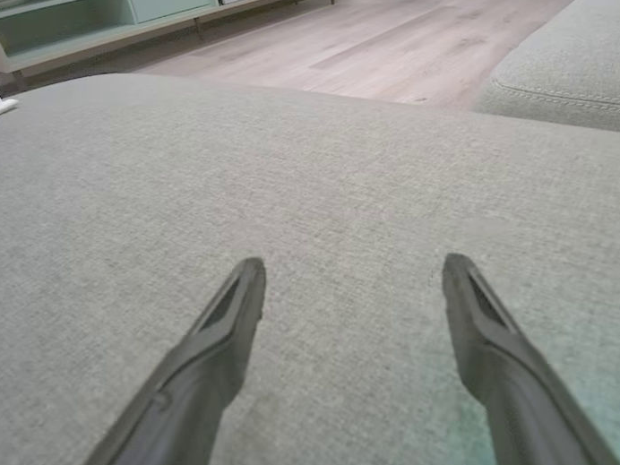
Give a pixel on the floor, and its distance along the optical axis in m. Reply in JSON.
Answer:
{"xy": [383, 46], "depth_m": 1.833}

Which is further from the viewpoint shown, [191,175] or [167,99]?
[167,99]

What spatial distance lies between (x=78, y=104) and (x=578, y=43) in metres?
0.458

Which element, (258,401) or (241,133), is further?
(241,133)

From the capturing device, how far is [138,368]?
0.121 metres

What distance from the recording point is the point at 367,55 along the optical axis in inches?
68.85

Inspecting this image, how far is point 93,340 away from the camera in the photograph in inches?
5.24

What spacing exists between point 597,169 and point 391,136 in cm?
9.8

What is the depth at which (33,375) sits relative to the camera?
12.6 centimetres

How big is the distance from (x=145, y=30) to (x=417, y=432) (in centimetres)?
219.3

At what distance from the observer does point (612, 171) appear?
171 millimetres

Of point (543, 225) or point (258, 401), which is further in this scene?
point (543, 225)

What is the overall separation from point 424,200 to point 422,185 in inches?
0.49

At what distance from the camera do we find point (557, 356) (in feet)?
0.330

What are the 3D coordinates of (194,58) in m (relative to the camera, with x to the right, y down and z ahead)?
(-0.520, -0.790, 2.054)

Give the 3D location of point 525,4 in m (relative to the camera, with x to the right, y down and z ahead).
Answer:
(1.114, -1.181, 2.185)

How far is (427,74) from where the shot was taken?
147.3 centimetres

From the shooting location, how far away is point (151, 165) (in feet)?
0.762
